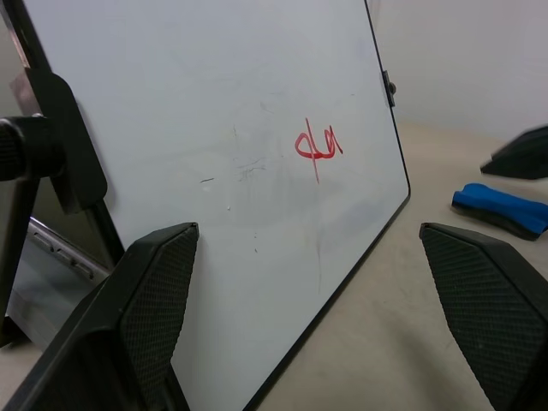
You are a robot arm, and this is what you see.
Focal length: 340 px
Depth of the spot at pixel (116, 23) from the viewer? Roughly is fine.
=> Looks like 95 mm.
what depth is the spot at pixel (515, 313) at
Roughly is fine.
=> 63 mm, roughly.
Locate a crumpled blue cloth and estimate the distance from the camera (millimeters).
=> There isn't a crumpled blue cloth in this view.
I want to know how far the drawings is from the camera. Roughly is fine.
=> Estimated at 178 mm.
